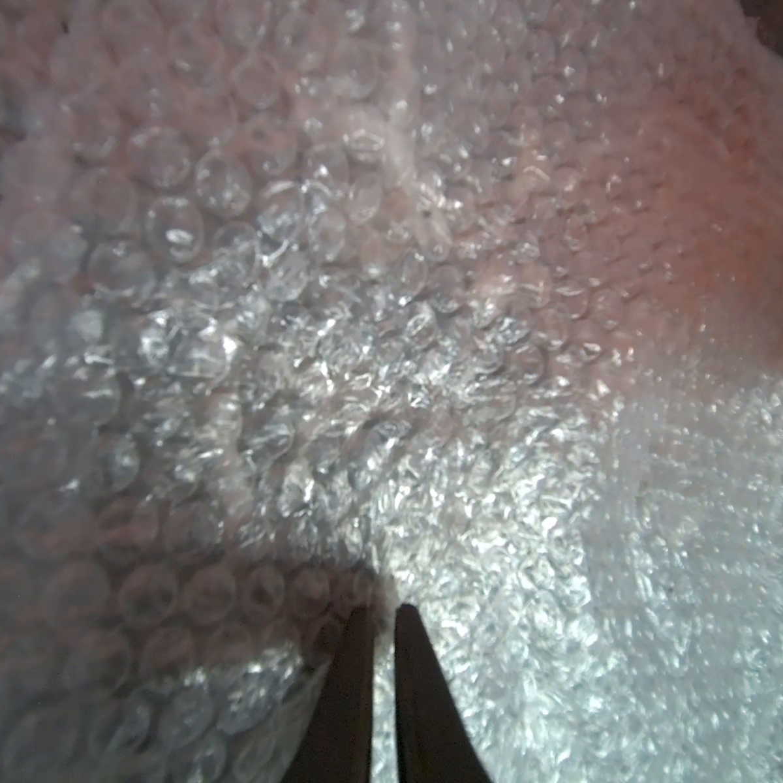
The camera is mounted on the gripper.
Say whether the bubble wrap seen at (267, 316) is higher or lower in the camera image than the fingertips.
higher

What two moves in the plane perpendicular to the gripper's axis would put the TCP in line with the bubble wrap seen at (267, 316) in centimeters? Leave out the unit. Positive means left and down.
2.3, -5.8

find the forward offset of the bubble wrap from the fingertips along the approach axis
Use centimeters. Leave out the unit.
2.2

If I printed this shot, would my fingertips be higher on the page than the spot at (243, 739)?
yes

